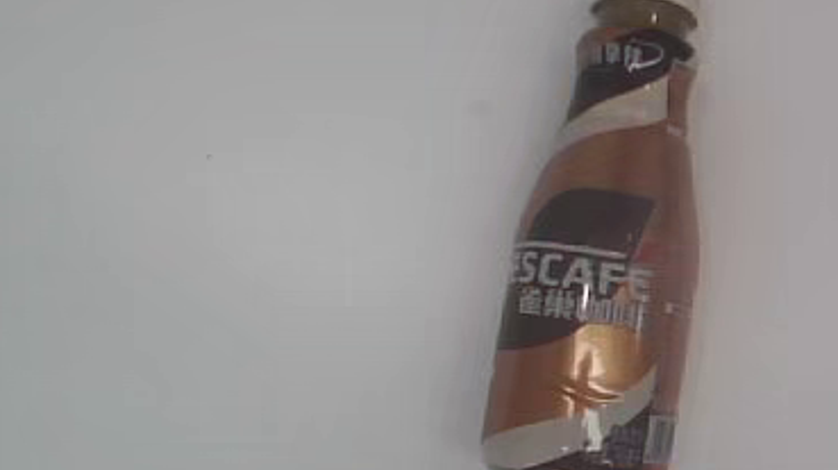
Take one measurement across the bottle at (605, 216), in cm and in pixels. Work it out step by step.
True span ≈ 5.0 cm
Opposite edges: (529, 204), (695, 231)
Apparent span = sqrt((695 - 529)^2 + (231 - 204)^2) = 168 px
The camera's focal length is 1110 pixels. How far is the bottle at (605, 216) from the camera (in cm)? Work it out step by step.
Depth = focal length * true span / apparent span = 1110 * 5.0 / 168 = 33.0 cm
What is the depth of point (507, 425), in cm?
31.7
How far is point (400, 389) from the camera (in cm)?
36.6
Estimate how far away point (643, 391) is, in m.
0.315
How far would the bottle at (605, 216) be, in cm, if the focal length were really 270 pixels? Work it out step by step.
Depth = focal length * true span / apparent span = 270 * 5.0 / 168 = 8.0 cm
